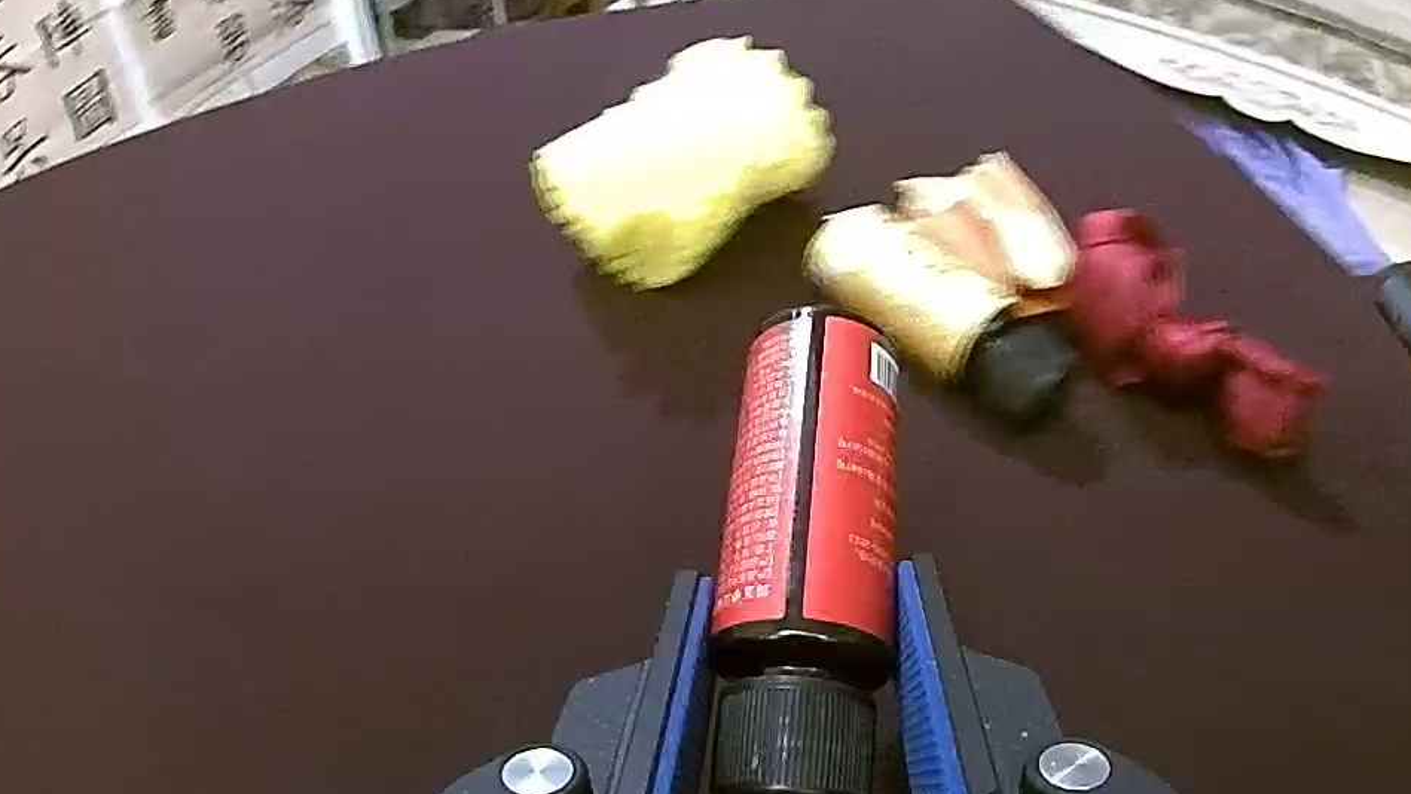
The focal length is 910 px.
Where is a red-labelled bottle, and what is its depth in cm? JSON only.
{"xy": [802, 637], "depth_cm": 10.3}
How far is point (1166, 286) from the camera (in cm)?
20.1
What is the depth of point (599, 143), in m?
0.211
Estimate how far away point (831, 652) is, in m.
0.105
